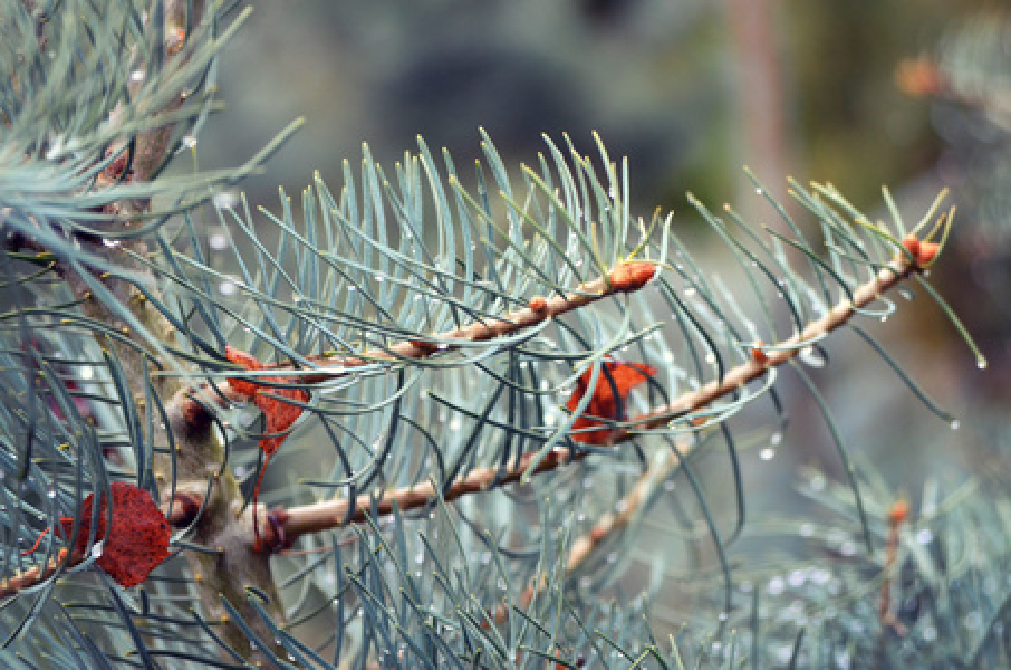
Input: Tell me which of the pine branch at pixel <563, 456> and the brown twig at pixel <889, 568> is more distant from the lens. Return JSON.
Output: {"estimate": "brown twig"}
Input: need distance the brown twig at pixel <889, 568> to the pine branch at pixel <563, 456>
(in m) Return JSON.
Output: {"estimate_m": 0.149}
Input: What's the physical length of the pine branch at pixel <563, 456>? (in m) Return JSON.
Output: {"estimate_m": 0.157}
